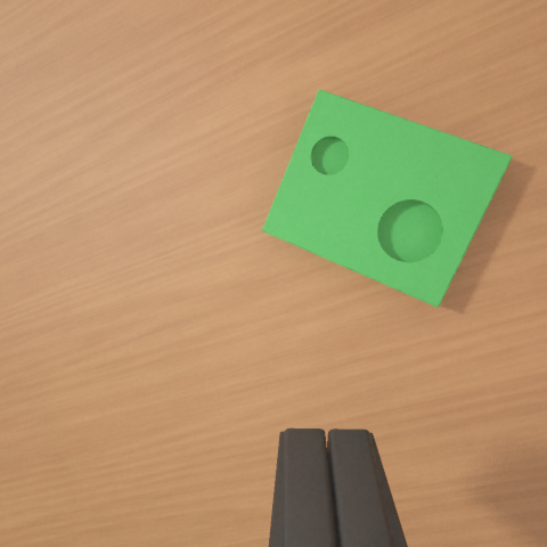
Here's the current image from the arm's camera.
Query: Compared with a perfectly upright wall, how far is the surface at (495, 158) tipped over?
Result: 89 deg.
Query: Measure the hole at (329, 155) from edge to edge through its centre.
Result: 0.5 in.
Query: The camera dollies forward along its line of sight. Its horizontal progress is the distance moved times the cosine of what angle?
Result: 74 deg.
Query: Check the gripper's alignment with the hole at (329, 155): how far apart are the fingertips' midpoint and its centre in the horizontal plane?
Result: 3.4 in.
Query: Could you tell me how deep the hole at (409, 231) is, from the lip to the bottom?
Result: 0.2 in.
